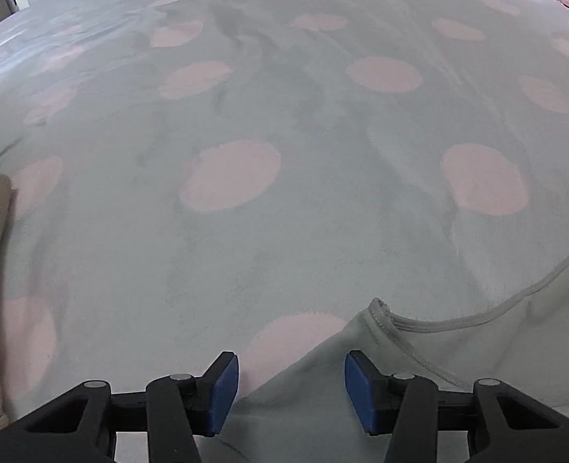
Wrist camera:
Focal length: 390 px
Which is closer: the point at column 166, row 414, the point at column 40, row 368? -> point at column 166, row 414
Which is closest to the camera between the point at column 207, row 133 and the point at column 254, row 415? -> point at column 254, row 415
Is the point at column 533, row 27 or the point at column 331, row 166 the nearer one? -> point at column 331, row 166
Taking depth into account, what's the distance between the point at column 207, row 133 and the point at column 331, row 166 in m? Just the number. -> 0.101
distance from camera to the point at column 516, row 201 in m? Just the number. -> 0.224
What is the distance between the point at column 254, row 415 and the point at column 166, row 414, measured point to point in m? Just the number. -> 0.076
